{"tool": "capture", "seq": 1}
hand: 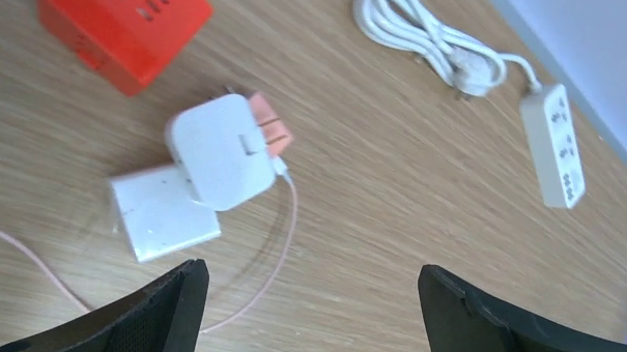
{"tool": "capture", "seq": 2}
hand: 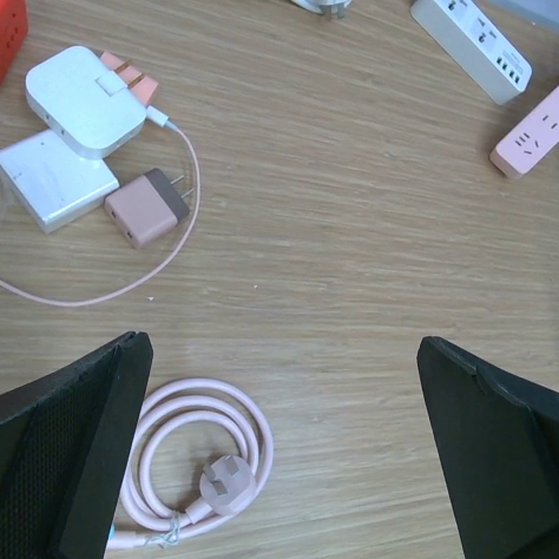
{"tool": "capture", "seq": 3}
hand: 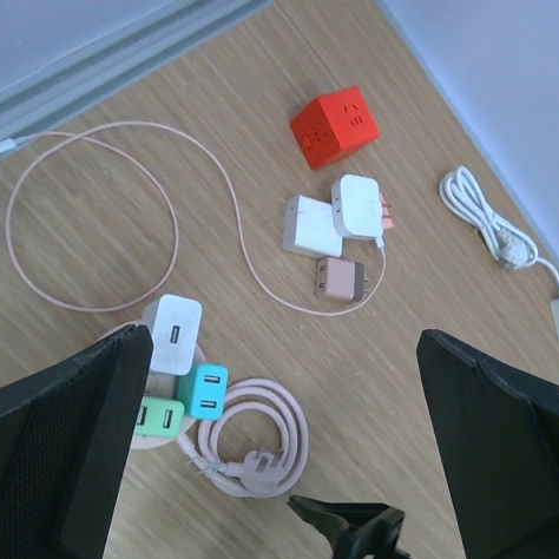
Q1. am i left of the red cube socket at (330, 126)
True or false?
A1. True

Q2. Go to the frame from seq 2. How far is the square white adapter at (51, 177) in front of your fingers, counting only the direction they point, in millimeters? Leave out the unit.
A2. 161

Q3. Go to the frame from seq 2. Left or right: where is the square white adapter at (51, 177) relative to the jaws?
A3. left

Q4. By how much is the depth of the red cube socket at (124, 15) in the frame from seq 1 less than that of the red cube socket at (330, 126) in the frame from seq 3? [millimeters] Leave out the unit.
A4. 260

